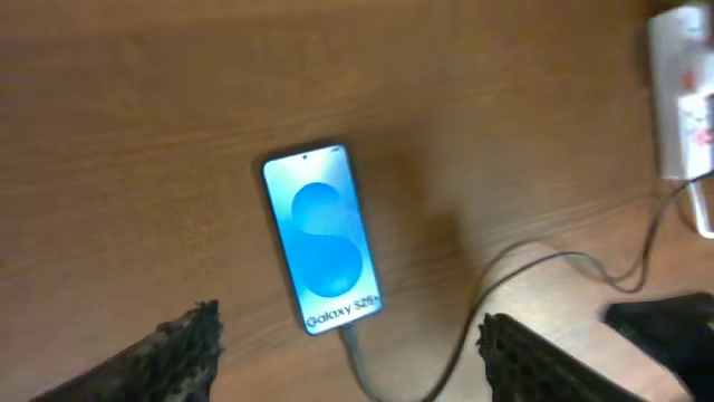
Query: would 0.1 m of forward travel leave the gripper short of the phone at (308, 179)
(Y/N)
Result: Y.
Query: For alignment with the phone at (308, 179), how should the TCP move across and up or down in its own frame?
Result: Left by 4.1 cm and down by 4.6 cm.
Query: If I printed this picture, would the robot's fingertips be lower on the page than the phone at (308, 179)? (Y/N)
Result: Y.
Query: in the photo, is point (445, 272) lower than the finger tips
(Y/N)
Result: N.
